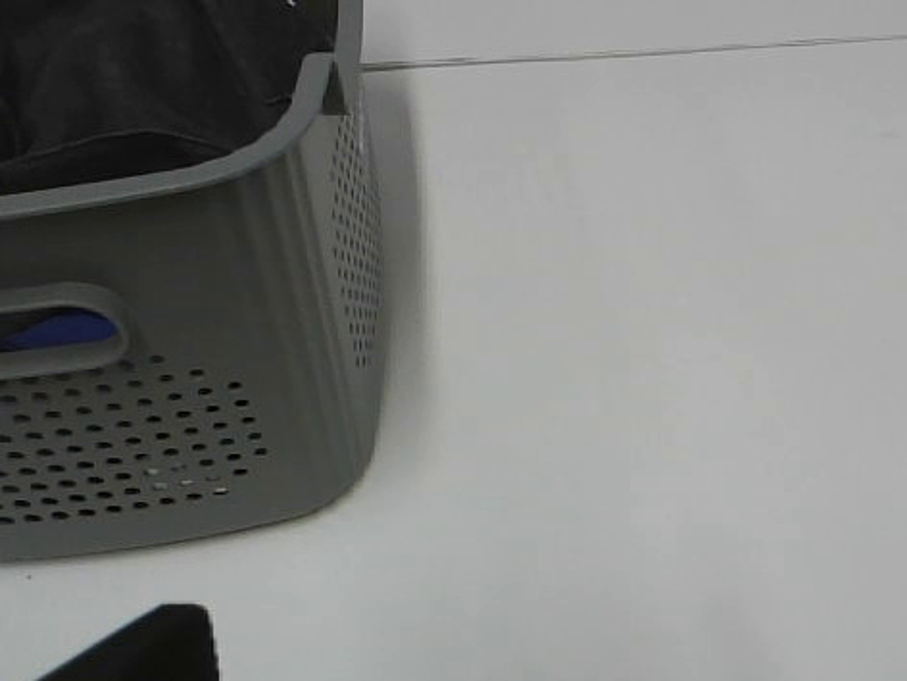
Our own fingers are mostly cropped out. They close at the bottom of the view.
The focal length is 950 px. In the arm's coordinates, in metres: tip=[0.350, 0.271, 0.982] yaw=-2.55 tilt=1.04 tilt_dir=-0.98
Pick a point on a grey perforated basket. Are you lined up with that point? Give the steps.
Grey perforated basket: pixel (198, 366)
Going straight down, the gripper lands: below the picture
Gap right in the picture ≈ -0.136 m
Gap up in the picture ≈ 0.177 m
Picture right, in the arm's axes = (cos(yaw), sin(yaw)) = (cos(-2.55), sin(-2.55)) = (-0.830, -0.558)
Picture up, in the arm's axes = (-sin(yaw), cos(yaw)) = (0.558, -0.830)
Move = gap right * picture right + gap up * picture up = -0.136 * (-0.830, -0.558) + 0.177 * (0.558, -0.830) = (0.212, -0.071) m
Target = tip + move = (0.350, 0.271) + (0.212, -0.071) = (0.562, 0.200) m
Length of the move = sqrt(0.212^2 + (-0.071)^2) = 0.224 m
Lined up (within 0.02 m)? 0.224 >= 0.02, so no
